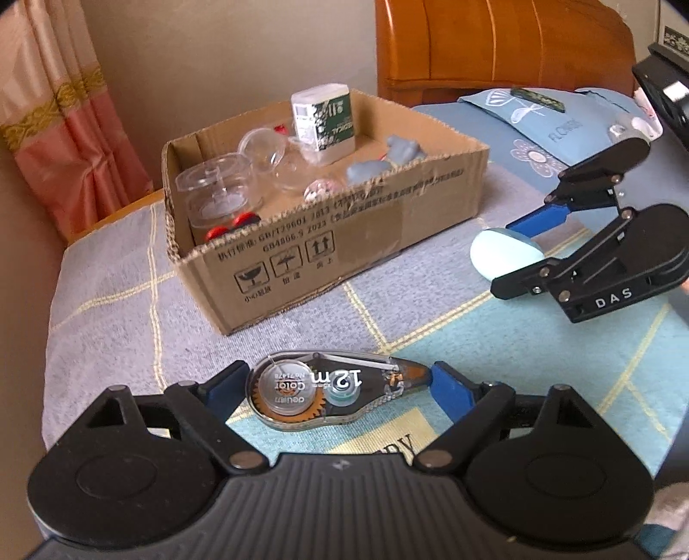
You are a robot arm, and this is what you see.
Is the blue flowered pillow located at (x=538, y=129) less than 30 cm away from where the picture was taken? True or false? False
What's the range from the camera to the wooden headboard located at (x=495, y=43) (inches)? 26.8 in
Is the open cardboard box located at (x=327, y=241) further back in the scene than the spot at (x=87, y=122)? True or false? False
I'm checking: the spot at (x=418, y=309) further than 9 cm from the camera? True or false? True
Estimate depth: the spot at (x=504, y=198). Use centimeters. 31.1 cm
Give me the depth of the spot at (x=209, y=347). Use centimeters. 21.3 cm
